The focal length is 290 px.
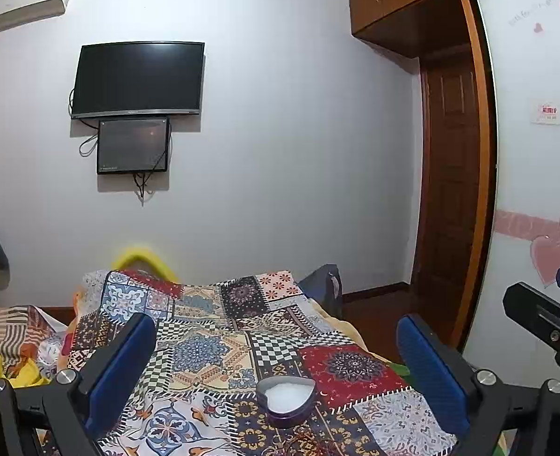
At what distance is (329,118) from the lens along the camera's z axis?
1795mm

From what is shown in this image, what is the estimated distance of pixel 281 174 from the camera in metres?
1.737

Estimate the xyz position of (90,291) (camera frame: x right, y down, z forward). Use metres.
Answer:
(-0.560, 0.186, 0.703)

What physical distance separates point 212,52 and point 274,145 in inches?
27.25

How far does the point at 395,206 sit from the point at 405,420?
2.022 m

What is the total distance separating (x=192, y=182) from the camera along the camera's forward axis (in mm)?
1539

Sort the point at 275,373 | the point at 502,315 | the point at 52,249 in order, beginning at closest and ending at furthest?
the point at 275,373 → the point at 502,315 → the point at 52,249

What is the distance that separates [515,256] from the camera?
905 mm

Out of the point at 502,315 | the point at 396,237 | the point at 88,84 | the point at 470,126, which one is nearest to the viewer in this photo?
the point at 502,315

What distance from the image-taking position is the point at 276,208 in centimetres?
176.1

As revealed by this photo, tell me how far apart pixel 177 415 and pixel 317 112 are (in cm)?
178.9

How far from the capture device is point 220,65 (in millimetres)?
1466

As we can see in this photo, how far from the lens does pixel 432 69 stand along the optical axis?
1841mm

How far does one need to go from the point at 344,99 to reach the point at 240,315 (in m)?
1.595

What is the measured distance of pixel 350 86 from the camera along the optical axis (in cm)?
181.5

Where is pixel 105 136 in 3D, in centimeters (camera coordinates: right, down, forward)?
(-90.0, -48.2, 124.0)

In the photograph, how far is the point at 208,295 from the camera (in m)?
0.977

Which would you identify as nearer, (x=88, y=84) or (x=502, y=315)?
(x=502, y=315)

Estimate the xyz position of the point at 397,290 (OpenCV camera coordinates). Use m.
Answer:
(1.022, 0.535, 2.322)

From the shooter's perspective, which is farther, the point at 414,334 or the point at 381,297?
the point at 381,297

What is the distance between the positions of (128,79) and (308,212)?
136.1 cm

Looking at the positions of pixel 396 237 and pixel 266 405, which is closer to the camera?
pixel 266 405

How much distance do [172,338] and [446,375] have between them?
2.232 feet
